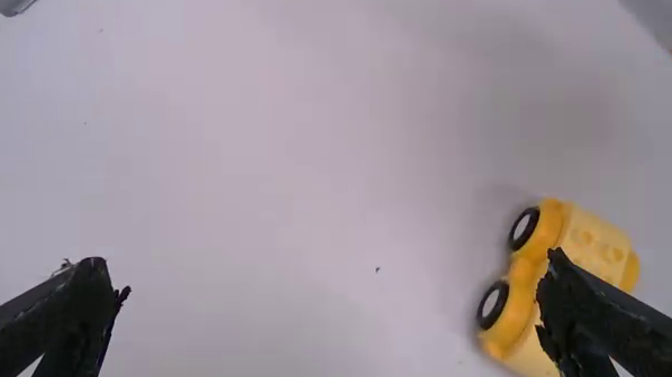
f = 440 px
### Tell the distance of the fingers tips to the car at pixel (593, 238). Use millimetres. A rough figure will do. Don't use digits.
one hundred ninety-six millimetres

